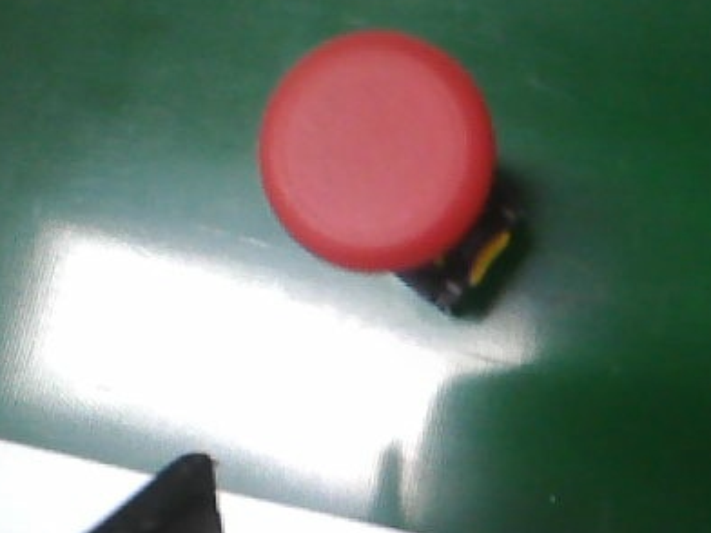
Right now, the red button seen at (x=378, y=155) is 5.5 cm from the gripper tips.
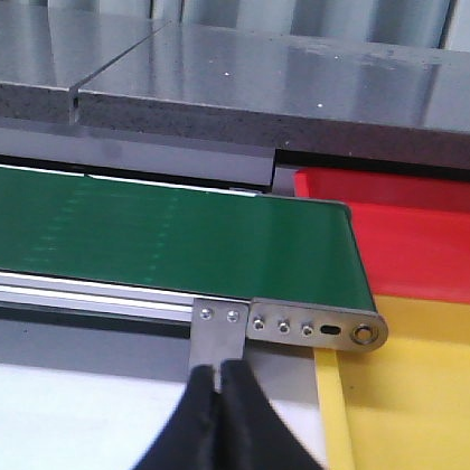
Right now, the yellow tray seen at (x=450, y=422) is 27.5 cm from the gripper tips.
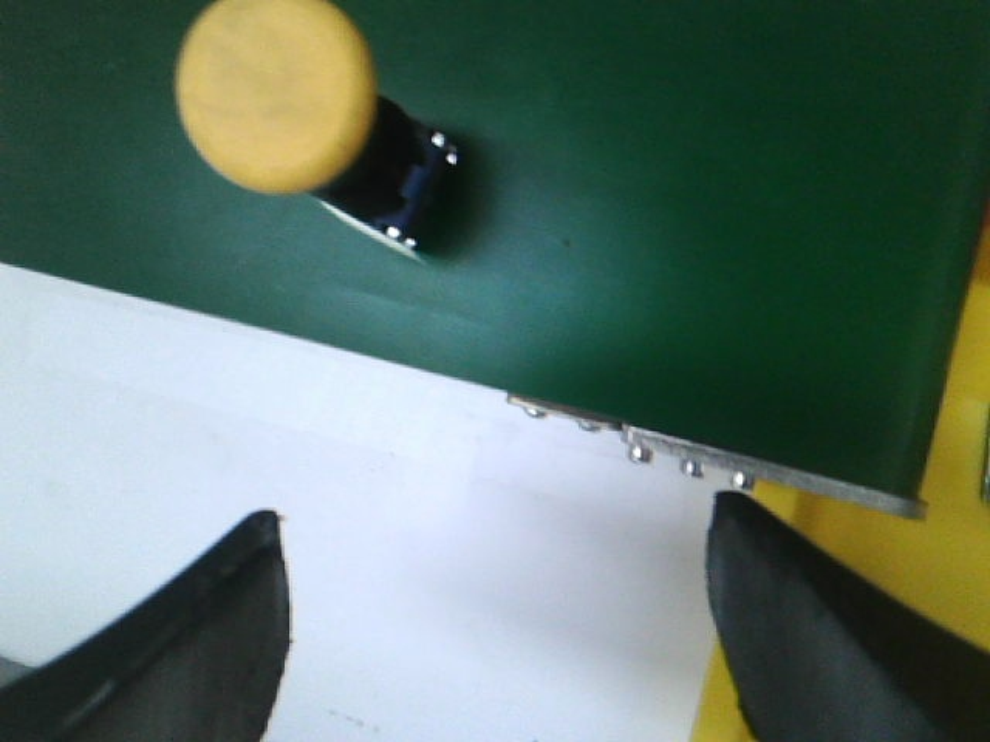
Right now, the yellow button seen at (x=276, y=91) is 9.2 cm from the gripper tips.
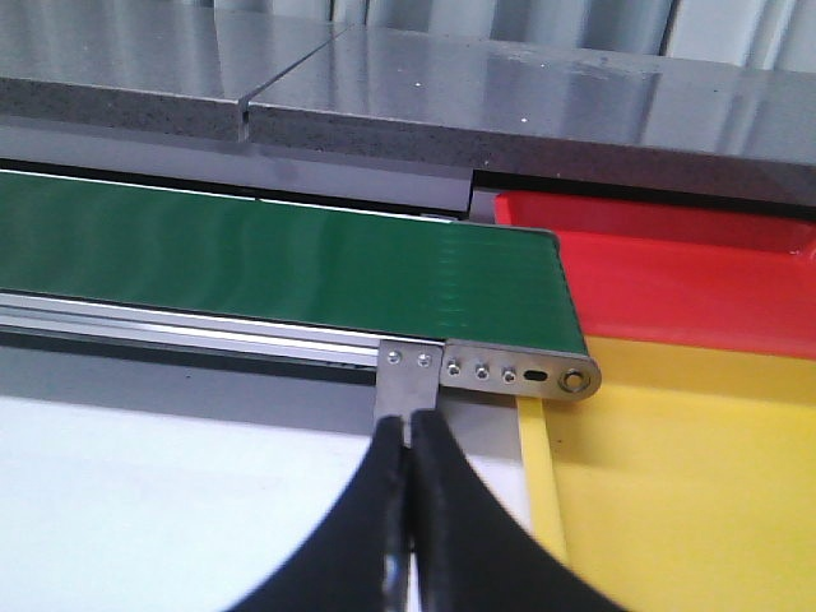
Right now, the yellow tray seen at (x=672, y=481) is 27.4 cm from the gripper tips.
